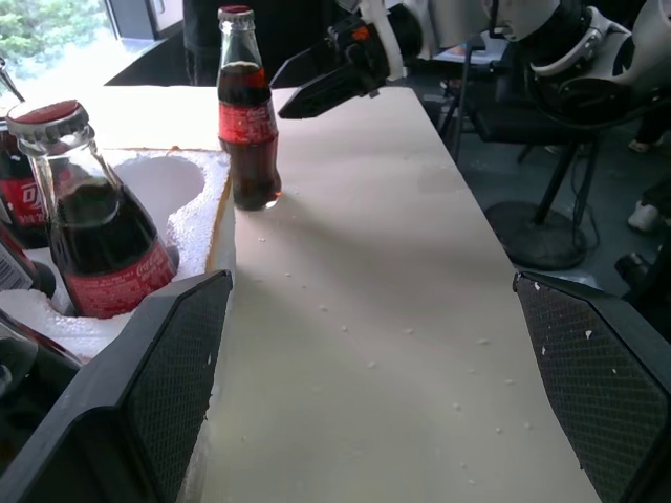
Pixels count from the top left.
From the lens, pixel [127, 230] is about 185 millimeters away.
Relative to the camera, pixel [511, 16] sits at a depth of 328 millimeters.
From the viewpoint of this photo, pixel [37, 126] is 149 millimeters away.
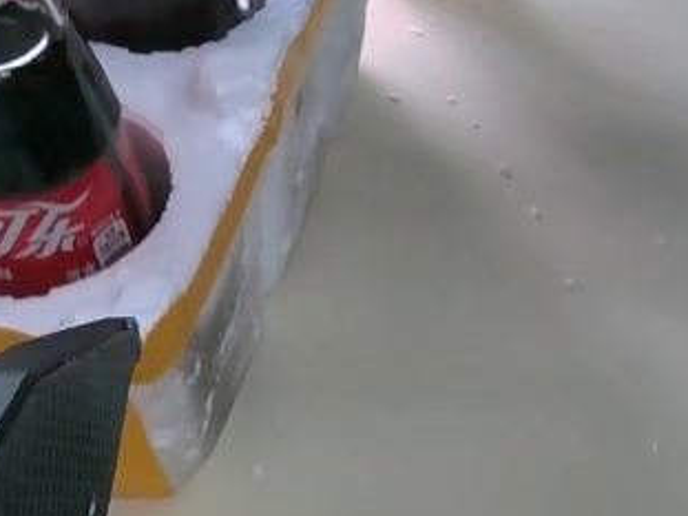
From the lens, pixel [98, 450] is about 89 millimeters away.
Relative to the camera, pixel [100, 342] sits at a depth of 93 millimeters.
From the viewpoint of this photo, pixel [616, 295] is 304 millimeters away.
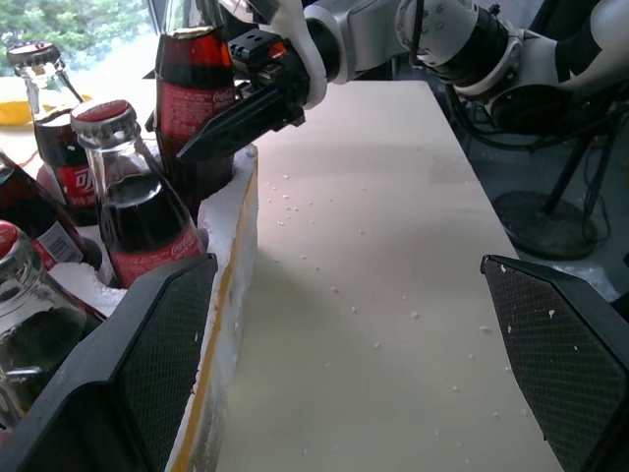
From the lens, pixel [364, 203] is about 401 millimeters away.
Relative to the camera, pixel [171, 308] sits at a depth of 75 millimeters.
From the viewpoint of this photo, pixel [273, 25] is 250 millimeters away.
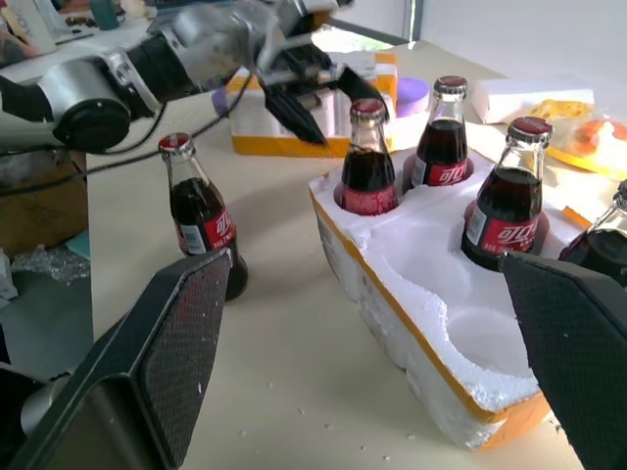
From the lens, pixel [318, 282] is about 397 millimeters away.
Relative to the camera, pixel [220, 226] sits at a depth of 351 millimeters.
From the viewpoint of this photo, pixel [26, 23] is 1159 millimeters away.
